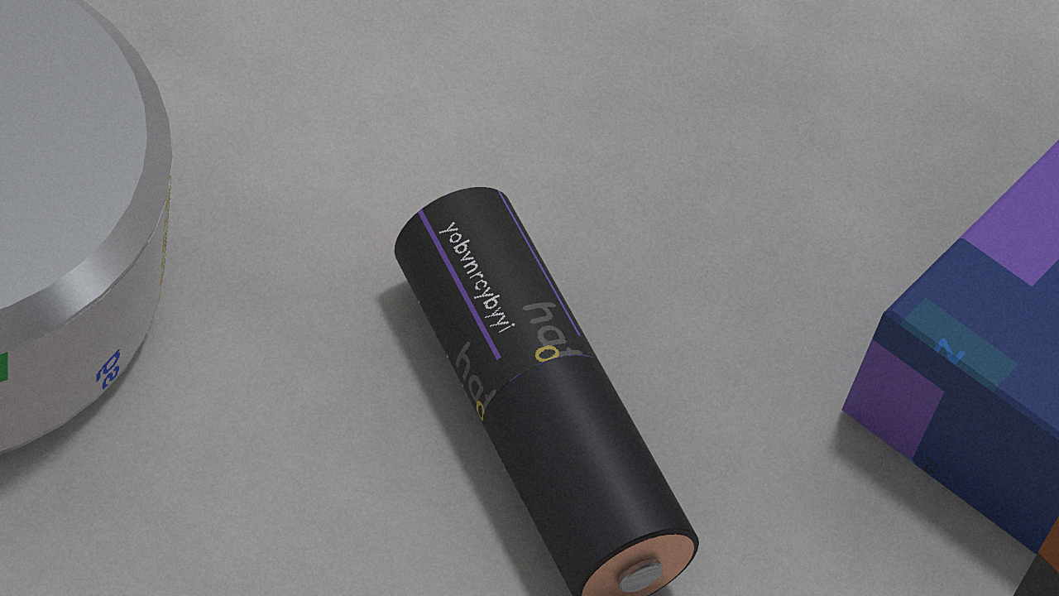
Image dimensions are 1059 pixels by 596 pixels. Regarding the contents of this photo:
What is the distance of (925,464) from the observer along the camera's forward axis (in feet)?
1.409

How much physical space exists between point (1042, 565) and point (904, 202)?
0.183m

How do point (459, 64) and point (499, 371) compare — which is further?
point (459, 64)

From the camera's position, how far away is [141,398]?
41.7cm

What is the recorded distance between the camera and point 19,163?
39.7cm

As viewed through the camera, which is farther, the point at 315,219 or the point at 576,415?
the point at 315,219

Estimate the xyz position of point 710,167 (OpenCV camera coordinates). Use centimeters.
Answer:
(3.2, -2.3, 46.5)

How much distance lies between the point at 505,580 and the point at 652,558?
2.5 centimetres

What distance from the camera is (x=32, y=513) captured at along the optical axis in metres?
0.401

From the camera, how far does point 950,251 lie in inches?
16.69

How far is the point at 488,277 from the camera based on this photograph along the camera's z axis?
0.416 metres

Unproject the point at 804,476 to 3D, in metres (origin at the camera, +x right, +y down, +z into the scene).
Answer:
(0.045, 0.029, 0.427)

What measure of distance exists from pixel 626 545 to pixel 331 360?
0.213 ft

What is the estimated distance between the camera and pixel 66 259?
38.7 cm

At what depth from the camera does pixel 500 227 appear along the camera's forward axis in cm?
42.2

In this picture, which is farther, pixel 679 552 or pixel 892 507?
pixel 892 507

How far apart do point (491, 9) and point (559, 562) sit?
124 mm
